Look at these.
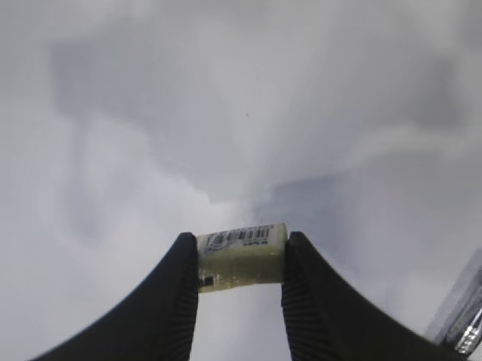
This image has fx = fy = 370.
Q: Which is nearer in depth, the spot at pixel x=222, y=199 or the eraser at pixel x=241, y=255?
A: eraser at pixel x=241, y=255
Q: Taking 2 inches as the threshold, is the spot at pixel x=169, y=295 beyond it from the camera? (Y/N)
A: Y
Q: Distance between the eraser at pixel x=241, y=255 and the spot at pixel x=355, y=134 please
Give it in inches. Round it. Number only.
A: 3
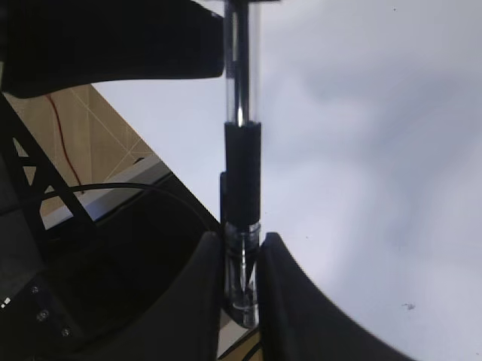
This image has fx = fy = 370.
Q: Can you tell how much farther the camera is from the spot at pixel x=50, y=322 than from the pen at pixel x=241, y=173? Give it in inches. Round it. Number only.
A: 10
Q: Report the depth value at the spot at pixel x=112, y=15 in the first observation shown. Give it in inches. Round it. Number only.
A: 6
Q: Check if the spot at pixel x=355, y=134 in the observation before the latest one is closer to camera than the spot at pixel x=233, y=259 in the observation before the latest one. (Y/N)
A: N
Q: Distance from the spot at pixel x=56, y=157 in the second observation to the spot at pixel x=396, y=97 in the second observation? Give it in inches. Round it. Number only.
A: 58
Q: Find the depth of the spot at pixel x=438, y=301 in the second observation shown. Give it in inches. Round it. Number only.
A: 11
